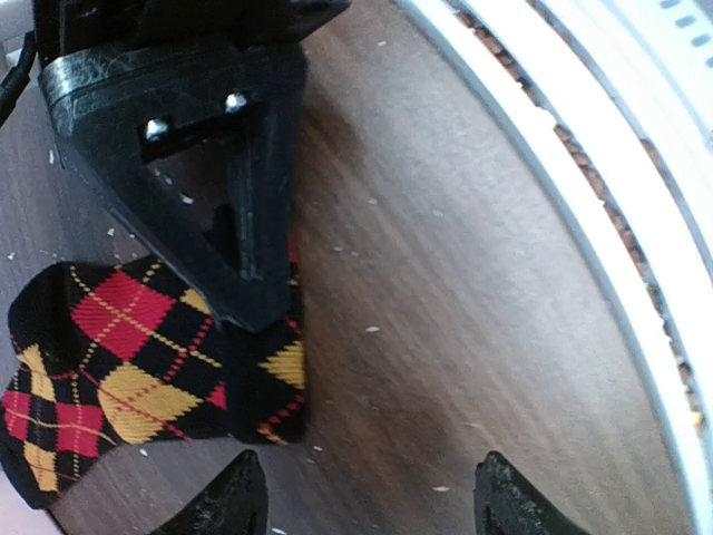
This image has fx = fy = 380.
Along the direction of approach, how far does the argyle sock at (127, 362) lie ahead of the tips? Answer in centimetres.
4.1 cm
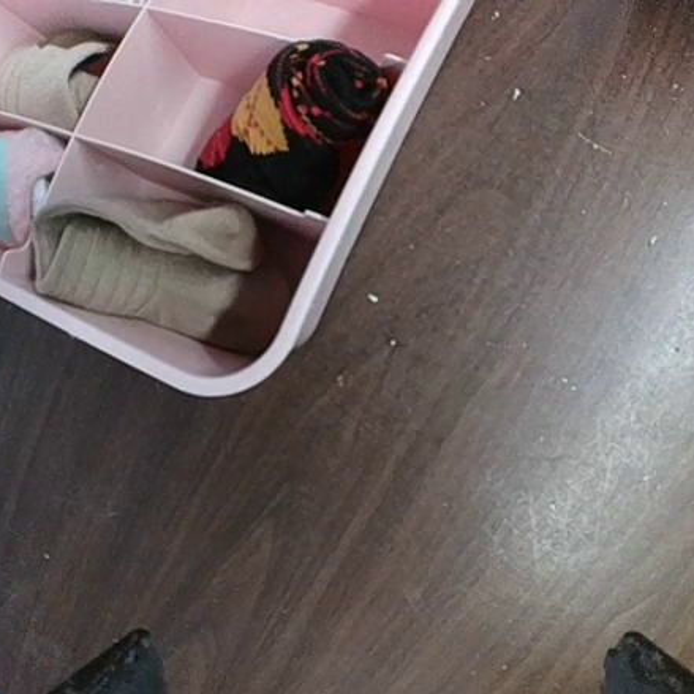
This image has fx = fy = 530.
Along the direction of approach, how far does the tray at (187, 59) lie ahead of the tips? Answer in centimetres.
18.2 cm
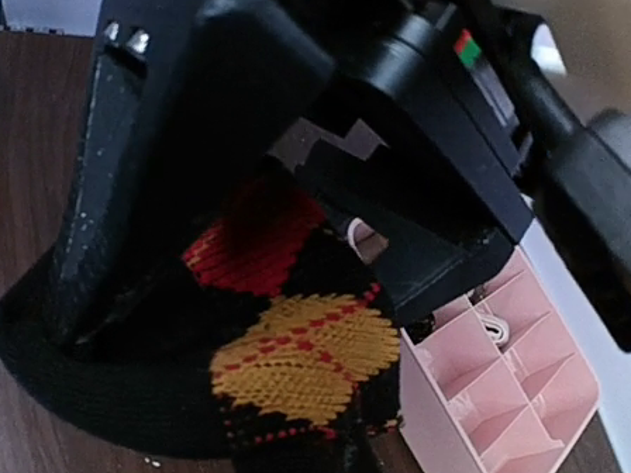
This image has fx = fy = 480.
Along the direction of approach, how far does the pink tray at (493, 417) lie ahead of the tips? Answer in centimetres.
22.8 cm
